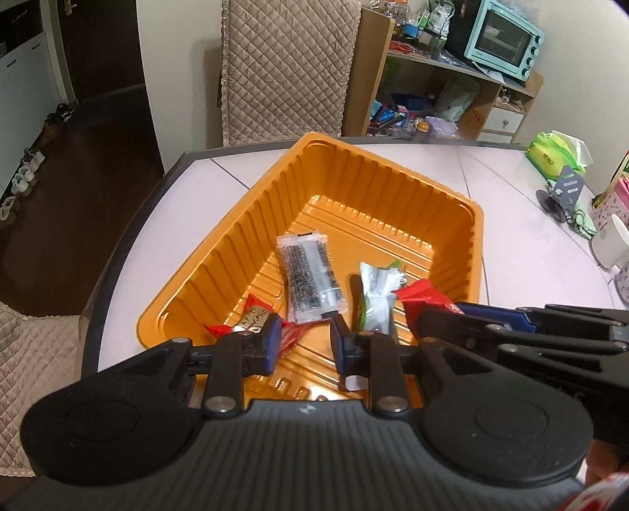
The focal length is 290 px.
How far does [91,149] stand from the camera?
59.20 inches

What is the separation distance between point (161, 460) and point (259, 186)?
0.23 meters

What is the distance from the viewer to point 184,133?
1.15 metres

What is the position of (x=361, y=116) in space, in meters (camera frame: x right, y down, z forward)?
(0.182, -0.449, 0.911)

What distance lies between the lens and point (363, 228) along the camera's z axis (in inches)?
12.78

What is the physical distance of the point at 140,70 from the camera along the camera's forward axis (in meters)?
1.86

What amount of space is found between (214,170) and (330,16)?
0.74 m

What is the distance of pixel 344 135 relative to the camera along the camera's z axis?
3.407 feet

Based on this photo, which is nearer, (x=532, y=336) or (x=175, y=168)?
(x=532, y=336)

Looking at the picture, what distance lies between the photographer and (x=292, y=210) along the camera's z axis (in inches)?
12.08

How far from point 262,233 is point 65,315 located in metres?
1.17

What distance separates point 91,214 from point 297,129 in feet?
3.63

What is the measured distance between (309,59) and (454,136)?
0.63 m

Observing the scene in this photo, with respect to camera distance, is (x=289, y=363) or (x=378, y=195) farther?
(x=378, y=195)

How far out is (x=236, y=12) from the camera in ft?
2.05

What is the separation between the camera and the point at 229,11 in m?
0.61

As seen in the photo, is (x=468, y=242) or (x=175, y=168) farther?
(x=175, y=168)

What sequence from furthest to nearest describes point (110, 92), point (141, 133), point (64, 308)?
point (110, 92) > point (141, 133) > point (64, 308)

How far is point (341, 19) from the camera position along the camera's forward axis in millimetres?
712

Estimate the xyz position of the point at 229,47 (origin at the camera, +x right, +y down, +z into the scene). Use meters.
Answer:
(-0.233, -0.601, 0.702)

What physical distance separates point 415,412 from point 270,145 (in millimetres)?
397

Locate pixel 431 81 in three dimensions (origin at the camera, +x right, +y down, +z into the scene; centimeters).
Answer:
(60.7, -82.1, 117.7)

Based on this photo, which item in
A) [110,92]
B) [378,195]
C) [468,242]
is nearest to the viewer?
[468,242]
